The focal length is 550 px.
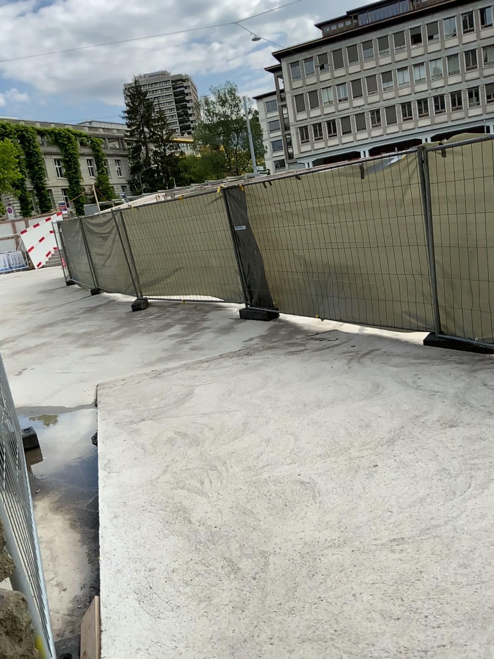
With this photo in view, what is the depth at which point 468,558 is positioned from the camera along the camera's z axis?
2.12m

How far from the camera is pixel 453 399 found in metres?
3.83

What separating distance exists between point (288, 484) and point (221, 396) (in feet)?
6.38

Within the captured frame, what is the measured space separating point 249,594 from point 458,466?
138cm

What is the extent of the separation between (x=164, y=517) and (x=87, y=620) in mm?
682

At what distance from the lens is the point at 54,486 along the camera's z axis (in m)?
3.90

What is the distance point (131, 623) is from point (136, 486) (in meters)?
1.26

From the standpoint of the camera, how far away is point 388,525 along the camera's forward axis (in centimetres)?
244

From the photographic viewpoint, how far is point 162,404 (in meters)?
5.00

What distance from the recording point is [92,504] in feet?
11.9

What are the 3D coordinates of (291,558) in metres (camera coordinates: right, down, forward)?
(0.18, 0.97, 2.30)

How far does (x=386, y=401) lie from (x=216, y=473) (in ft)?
4.73

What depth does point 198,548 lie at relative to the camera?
249cm

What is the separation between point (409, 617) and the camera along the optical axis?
1867 millimetres

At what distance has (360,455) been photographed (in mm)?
3199

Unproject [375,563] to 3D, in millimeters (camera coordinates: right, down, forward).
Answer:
(509, 940, 2180)

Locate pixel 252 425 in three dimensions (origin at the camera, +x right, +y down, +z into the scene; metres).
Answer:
(0.03, 0.71, 4.03)
